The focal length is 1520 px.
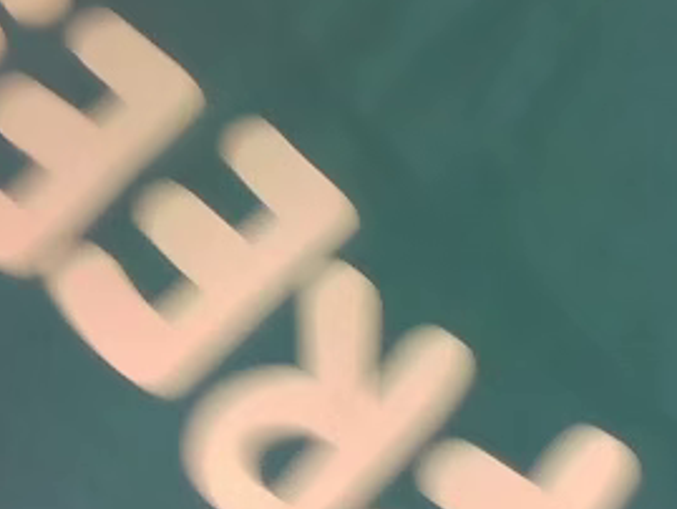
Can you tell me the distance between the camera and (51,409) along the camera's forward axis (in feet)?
0.915

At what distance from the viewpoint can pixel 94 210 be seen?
0.295 metres

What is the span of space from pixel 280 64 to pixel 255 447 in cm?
7.9

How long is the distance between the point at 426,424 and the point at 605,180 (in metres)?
0.060

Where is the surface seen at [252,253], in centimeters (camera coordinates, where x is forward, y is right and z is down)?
(28.9, -1.6, 0.0)

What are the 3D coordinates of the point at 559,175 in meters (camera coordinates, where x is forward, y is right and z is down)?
(0.291, 0.043, -0.015)

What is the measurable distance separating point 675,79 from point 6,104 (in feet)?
0.432

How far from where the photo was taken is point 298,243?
289mm

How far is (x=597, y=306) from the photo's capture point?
27.9 cm

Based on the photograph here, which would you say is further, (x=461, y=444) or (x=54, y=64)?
(x=54, y=64)

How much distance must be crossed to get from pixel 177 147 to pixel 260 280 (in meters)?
0.033

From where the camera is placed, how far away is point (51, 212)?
29.6 centimetres

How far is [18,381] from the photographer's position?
28.2 centimetres

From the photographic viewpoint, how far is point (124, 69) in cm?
30.8

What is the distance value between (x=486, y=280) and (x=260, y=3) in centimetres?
7.6

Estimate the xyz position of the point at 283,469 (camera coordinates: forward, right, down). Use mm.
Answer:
(271, -10, 38)

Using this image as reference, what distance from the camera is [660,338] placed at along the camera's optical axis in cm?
27.6

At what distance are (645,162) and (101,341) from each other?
4.24 inches

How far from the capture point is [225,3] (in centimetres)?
31.2
